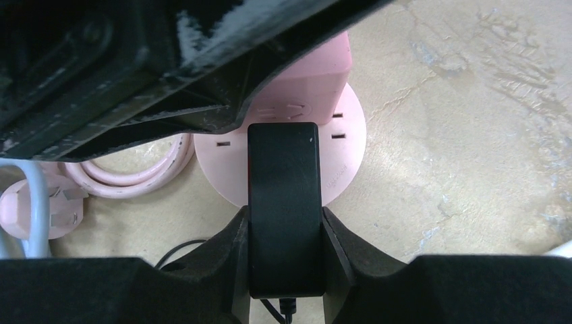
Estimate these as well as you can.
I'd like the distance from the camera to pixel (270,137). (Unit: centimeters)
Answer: Roughly 11.9 cm from the viewpoint.
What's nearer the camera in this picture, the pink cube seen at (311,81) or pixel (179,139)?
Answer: That would be the pink cube seen at (311,81).
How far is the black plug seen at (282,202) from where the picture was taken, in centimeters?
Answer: 11.6 cm from the camera.
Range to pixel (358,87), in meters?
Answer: The depth is 0.210 m.
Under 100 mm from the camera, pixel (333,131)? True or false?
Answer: false
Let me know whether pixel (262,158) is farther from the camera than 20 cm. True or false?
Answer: false
